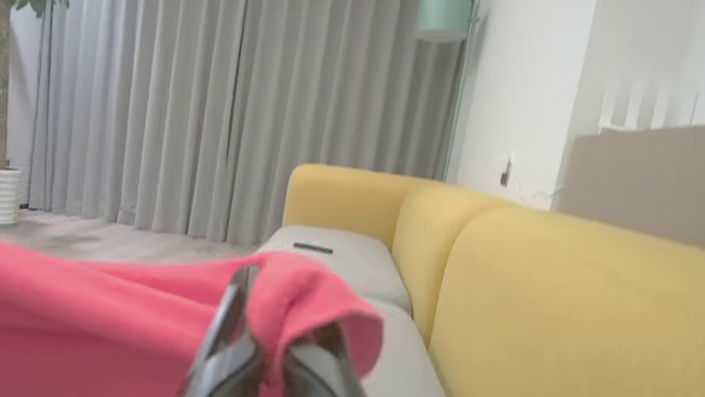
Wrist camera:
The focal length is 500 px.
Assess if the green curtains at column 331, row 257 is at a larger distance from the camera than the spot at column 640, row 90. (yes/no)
I don't see any green curtains in this image.
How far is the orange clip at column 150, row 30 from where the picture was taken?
This photo doesn't show any orange clip.
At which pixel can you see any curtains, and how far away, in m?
column 225, row 89, 3.51 m
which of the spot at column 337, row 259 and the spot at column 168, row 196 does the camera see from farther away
The spot at column 168, row 196.
